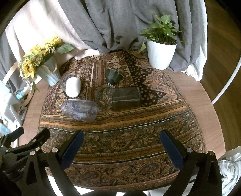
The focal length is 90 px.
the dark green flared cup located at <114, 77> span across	6.8 cm
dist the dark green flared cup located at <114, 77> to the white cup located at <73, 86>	17.1 cm
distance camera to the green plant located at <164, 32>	24.7 cm
